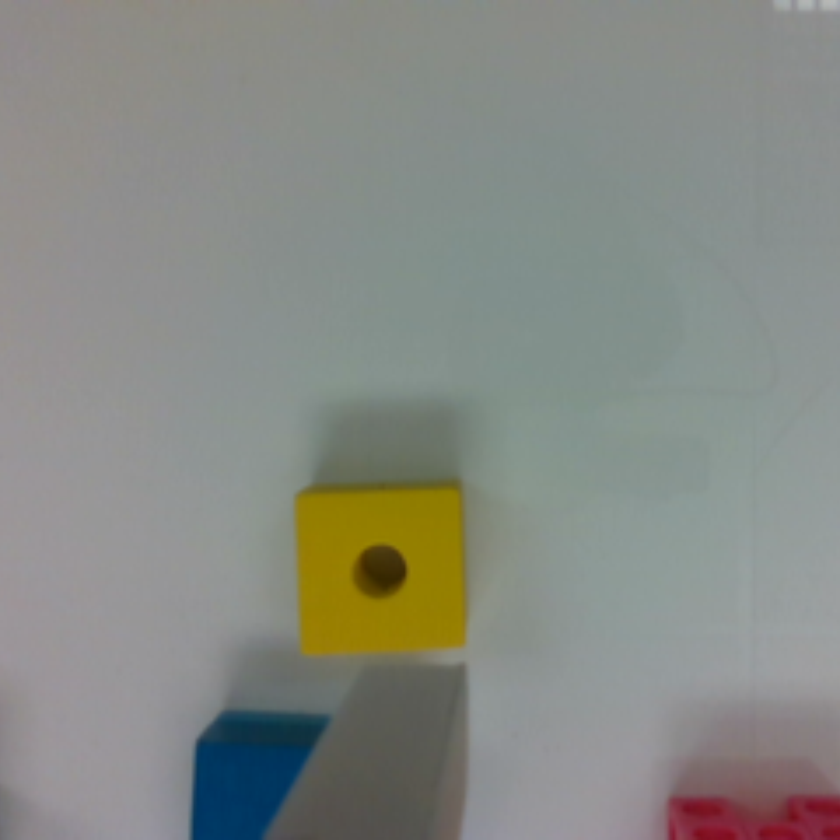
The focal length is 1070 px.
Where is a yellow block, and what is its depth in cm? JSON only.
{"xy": [379, 551], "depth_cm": 34.1}
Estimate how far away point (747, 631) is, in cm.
35.8
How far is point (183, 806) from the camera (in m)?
0.357
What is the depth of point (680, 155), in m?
0.354
